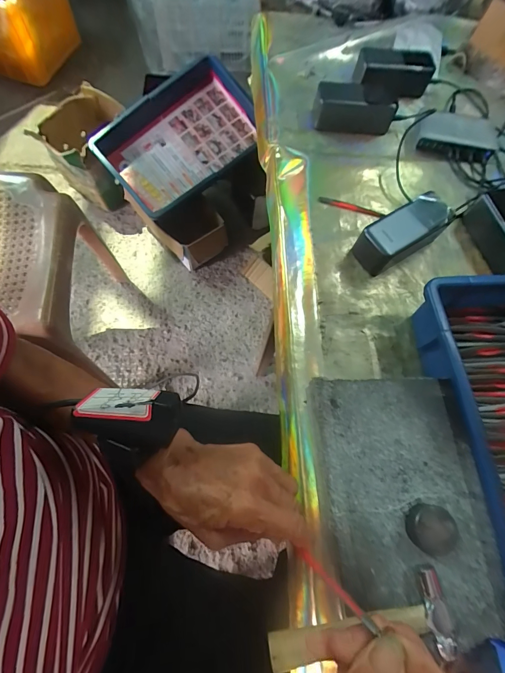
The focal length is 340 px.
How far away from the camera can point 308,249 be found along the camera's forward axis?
473 millimetres

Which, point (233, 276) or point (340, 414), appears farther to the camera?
point (233, 276)

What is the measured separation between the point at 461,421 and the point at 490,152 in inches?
18.01

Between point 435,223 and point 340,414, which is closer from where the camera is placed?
point 340,414

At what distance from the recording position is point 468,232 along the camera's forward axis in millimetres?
488

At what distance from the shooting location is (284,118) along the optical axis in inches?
22.37

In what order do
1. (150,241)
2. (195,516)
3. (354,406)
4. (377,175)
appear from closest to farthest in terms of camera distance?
(195,516)
(354,406)
(377,175)
(150,241)

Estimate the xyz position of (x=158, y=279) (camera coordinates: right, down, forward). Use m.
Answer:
(-0.287, -0.176, 1.029)

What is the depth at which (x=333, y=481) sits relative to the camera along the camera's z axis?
0.32 m

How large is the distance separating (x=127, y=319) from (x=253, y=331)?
36.5cm

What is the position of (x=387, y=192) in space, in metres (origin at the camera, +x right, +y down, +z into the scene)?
(0.206, -0.218, 0.511)

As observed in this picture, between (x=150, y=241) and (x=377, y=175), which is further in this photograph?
(x=150, y=241)

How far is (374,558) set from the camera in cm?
30.1

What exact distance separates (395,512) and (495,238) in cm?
38.4

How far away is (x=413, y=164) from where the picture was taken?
20.63 inches

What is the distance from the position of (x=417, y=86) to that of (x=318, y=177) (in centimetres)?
30.4

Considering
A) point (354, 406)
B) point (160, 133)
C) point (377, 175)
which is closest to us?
point (354, 406)

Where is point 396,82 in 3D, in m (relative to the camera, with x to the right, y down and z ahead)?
(0.254, -0.447, 0.592)

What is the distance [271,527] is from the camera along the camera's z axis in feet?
0.69

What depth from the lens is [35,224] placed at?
0.60 metres

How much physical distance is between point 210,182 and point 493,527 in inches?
35.99

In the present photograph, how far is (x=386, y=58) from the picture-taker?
57.0 cm

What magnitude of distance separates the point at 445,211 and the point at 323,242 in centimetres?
15.7
